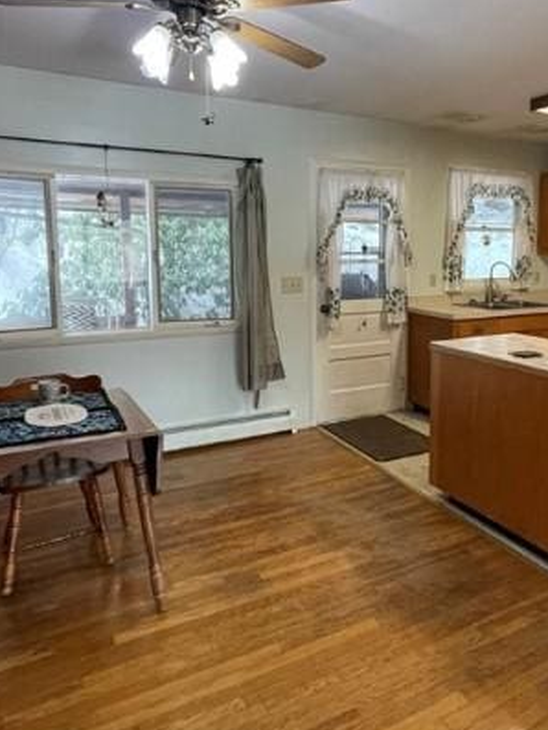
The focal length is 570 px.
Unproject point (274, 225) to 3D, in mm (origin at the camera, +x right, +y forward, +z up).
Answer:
(39, 4202, 1047)

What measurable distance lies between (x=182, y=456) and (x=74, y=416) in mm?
1745

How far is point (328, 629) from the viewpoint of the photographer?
7.52 ft

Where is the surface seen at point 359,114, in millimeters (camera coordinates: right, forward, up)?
(677, 4222, 1945)

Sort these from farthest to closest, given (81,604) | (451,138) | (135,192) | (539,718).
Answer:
(451,138)
(135,192)
(81,604)
(539,718)

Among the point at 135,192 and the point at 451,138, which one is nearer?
the point at 135,192

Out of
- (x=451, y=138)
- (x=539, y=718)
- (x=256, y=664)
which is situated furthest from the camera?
(x=451, y=138)

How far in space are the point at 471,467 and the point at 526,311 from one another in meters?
2.04

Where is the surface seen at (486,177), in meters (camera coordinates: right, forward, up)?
(1.94, 4.83, 1.72)

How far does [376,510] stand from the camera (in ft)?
10.5

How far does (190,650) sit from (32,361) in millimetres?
2233

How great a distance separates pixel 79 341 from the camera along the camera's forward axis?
3.92 meters

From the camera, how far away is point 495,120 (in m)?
4.11

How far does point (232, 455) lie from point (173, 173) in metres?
1.95

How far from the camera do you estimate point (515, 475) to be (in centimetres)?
263

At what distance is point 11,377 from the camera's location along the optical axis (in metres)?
3.83

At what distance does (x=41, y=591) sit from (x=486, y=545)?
1993 millimetres

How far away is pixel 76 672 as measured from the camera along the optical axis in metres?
2.23

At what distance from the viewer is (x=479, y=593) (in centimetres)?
240

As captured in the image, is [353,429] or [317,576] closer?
[317,576]

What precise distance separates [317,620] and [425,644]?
435 millimetres

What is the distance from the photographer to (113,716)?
2012 mm

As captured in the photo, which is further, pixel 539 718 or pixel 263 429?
pixel 263 429
